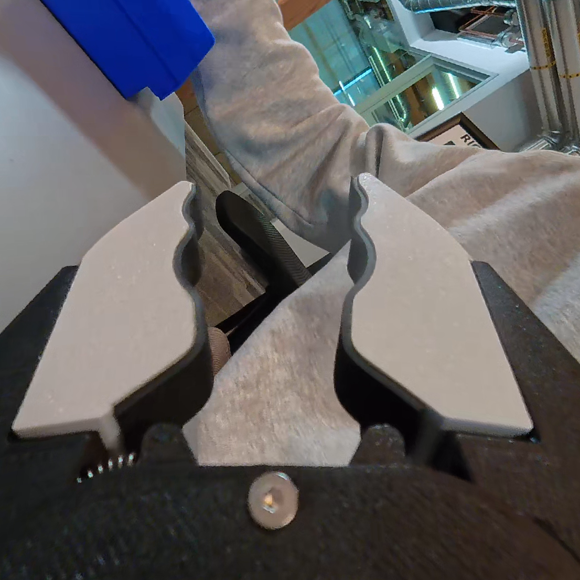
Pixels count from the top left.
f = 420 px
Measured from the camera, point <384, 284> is 8.7 centimeters away.
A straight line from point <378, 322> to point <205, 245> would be 255.0 centimeters long.
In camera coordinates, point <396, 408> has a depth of 7.1 centimeters.
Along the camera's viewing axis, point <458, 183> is 37.5 centimeters out.
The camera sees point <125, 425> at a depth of 6.8 centimeters.
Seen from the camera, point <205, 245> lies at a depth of 255.6 centimeters.
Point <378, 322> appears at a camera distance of 8.0 centimeters.
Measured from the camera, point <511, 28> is 298.1 centimeters away.
